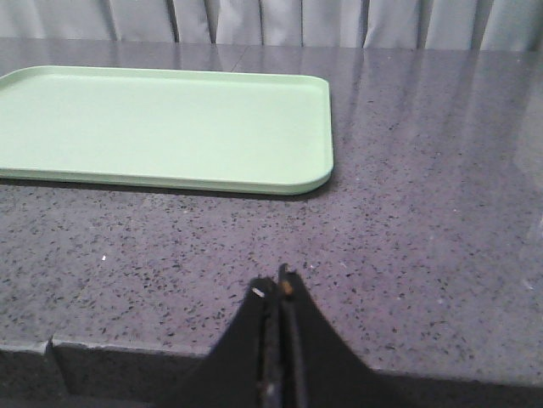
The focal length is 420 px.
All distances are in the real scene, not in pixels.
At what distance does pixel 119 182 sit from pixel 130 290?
0.339 feet

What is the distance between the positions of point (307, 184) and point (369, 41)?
0.499 metres

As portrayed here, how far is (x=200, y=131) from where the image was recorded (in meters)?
0.376

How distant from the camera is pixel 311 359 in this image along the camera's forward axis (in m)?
0.074

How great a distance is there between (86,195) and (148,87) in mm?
226

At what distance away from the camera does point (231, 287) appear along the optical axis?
0.692 ft

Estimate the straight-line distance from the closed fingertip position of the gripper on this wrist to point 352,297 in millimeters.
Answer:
99

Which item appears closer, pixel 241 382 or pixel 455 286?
pixel 241 382

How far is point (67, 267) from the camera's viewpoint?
0.224m

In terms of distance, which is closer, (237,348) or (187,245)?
(237,348)

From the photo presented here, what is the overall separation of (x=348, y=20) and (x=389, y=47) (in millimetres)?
80

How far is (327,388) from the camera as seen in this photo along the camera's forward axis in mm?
65

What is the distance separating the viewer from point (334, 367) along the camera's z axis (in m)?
0.071

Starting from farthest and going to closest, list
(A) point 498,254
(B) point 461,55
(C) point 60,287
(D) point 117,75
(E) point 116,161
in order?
(B) point 461,55, (D) point 117,75, (E) point 116,161, (A) point 498,254, (C) point 60,287

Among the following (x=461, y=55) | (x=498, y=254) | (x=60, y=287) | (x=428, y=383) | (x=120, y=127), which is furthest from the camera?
(x=461, y=55)

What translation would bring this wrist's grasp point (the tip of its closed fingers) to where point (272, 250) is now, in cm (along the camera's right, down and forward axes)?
(-0.1, 0.0, 12.0)

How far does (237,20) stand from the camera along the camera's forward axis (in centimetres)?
70.4

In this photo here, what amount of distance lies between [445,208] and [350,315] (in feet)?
0.395

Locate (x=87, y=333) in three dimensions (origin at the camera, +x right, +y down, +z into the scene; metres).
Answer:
(-0.080, 0.062, 0.187)

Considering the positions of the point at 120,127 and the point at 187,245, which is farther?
the point at 120,127

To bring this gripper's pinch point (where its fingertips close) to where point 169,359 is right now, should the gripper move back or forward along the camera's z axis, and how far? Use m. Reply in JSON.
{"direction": "forward", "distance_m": 0.063}

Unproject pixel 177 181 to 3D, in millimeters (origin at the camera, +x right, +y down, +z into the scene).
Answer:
(-61, -9, 281)

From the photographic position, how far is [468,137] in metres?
0.377

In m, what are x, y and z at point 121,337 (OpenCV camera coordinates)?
(-0.065, 0.063, 0.185)

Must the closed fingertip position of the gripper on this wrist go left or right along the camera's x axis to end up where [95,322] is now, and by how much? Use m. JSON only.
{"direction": "left", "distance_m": 0.082}

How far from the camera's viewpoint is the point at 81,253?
0.234 metres

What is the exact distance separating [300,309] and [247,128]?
305 mm
